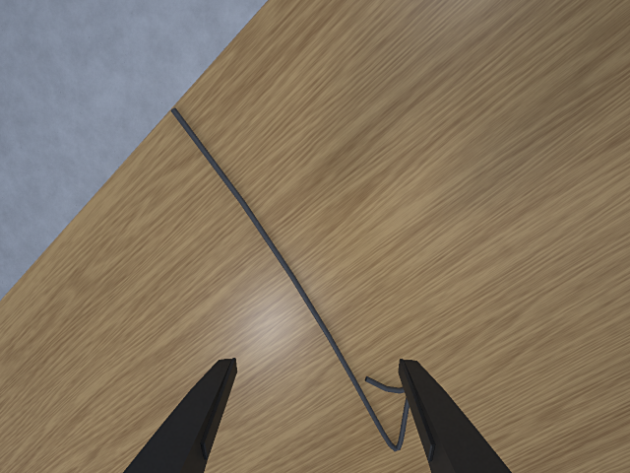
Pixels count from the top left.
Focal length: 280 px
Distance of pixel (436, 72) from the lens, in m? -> 0.16 metres
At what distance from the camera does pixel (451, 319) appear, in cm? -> 20 centimetres
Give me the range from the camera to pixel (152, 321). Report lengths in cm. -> 22 centimetres
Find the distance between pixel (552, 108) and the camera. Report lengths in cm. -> 16 centimetres
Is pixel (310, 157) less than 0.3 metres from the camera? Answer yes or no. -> Yes
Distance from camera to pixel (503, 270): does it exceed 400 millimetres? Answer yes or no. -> No
